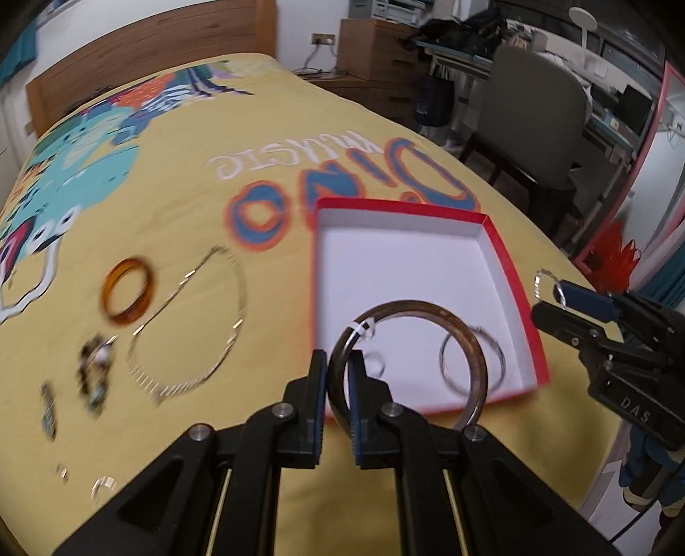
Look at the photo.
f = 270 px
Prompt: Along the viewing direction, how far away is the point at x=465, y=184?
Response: 40.2 cm

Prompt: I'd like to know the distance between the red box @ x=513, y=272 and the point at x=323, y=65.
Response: 187.0 cm

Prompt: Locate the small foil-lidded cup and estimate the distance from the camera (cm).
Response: This photo doesn't show any small foil-lidded cup.

